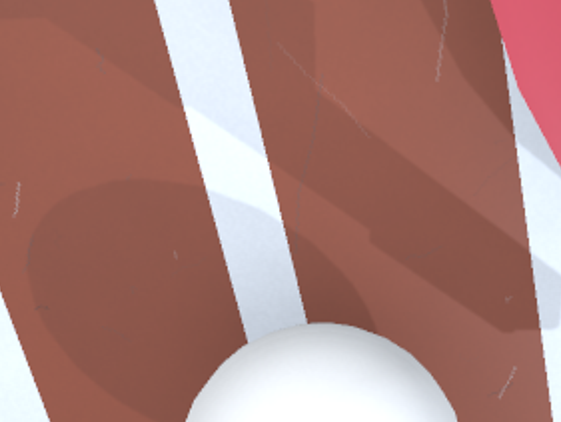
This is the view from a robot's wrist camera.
Question: What's the camera depth reading for the surface at (122,113)?
Answer: It's about 12.6 centimetres away.

Question: How far apart are the surface at (122,113) and the surface at (2,61) in real space, point to point?
Answer: Looks like 1.9 centimetres.

Question: Am I right that the surface at (552,101) is closer to the camera than the surface at (382,307), or not? Answer yes or no.
Answer: Yes.

Question: Distance from camera: which is greater, the surface at (382,293) or the surface at (540,33)?
Answer: The more distant is the surface at (382,293).

